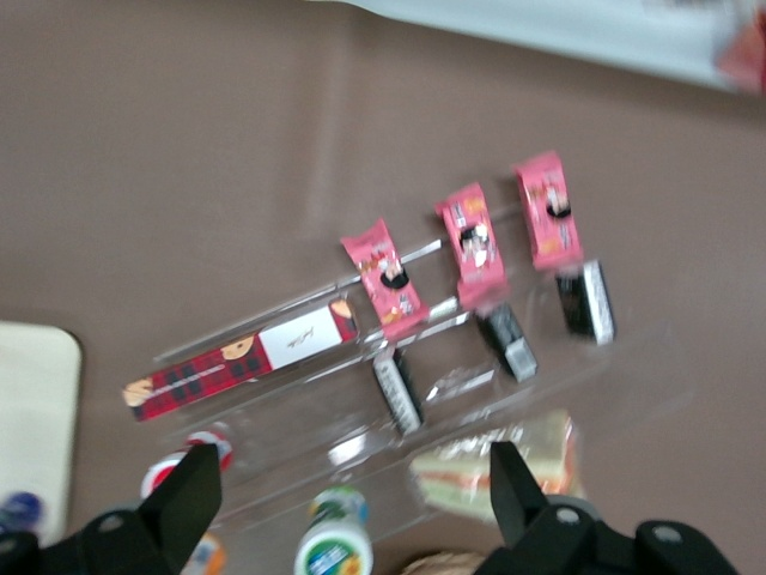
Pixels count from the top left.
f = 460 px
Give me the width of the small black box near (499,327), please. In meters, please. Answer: 0.031 m
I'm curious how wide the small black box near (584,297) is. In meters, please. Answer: 0.045 m
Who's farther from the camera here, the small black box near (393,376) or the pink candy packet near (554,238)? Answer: the pink candy packet
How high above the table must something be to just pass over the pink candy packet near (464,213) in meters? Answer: 0.066 m
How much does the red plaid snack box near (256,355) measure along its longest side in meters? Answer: 0.235 m
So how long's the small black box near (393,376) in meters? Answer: 0.080 m
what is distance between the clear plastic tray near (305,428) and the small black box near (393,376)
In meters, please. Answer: 0.195 m
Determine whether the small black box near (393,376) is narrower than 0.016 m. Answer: no
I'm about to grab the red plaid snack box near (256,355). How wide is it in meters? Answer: 0.039 m
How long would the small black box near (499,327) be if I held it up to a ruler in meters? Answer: 0.073 m
